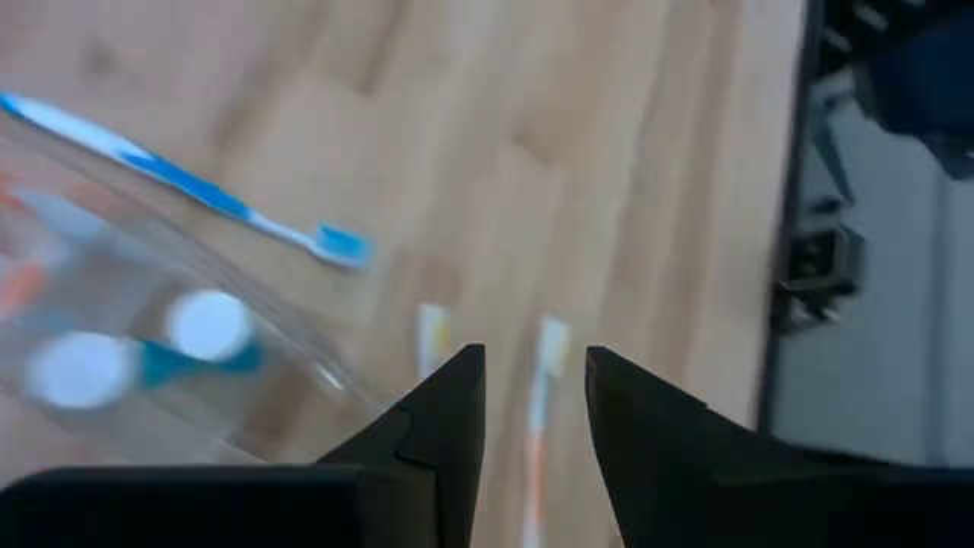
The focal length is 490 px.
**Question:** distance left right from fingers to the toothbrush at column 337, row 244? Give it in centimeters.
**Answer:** 9.2 left

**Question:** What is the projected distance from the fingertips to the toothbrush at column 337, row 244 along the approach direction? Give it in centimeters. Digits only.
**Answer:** 15.4

